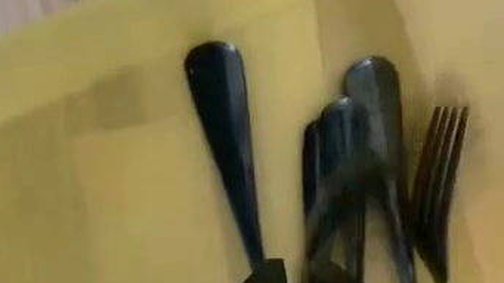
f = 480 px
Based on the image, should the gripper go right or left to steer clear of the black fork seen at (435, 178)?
left

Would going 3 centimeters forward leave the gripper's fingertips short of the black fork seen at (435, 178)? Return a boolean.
true

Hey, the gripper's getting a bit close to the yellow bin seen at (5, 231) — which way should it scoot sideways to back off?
right

